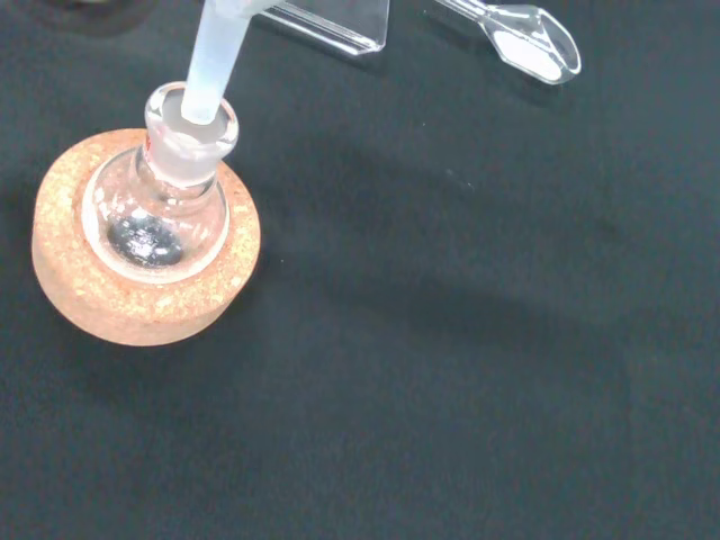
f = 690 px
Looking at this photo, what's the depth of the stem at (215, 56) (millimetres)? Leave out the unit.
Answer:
180
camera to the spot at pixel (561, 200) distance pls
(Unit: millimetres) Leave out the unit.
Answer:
397
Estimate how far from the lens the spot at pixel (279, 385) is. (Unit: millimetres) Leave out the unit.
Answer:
276
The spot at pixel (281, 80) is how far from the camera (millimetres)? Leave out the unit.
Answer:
341
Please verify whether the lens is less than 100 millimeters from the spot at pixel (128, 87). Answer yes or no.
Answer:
No.
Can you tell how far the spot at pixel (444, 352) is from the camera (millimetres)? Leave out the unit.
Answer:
318
